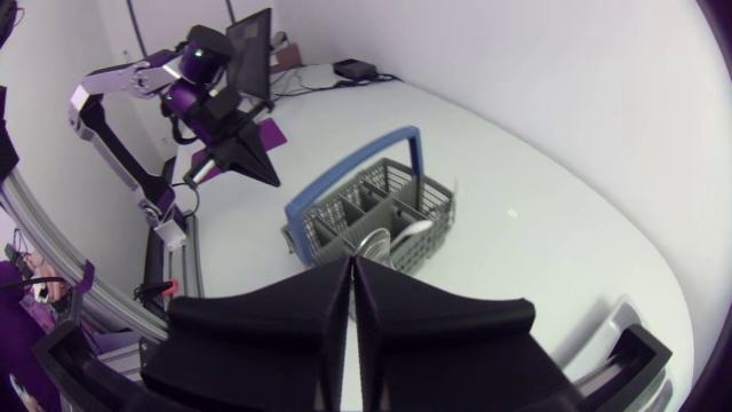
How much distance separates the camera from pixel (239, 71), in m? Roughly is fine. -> Measured from the camera, pixel (239, 71) is 1.11 m away.
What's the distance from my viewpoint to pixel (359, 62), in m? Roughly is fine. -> Looking through the camera, pixel (359, 62) is about 1.17 m away.
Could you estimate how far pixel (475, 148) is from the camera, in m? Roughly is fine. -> The distance from the camera to pixel (475, 148) is 0.63 m.
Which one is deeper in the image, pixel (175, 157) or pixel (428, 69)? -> Looking at pixel (428, 69) and pixel (175, 157), the one further back is pixel (175, 157).
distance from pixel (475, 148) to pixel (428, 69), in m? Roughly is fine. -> The segment joining pixel (475, 148) and pixel (428, 69) has a length of 0.42 m.
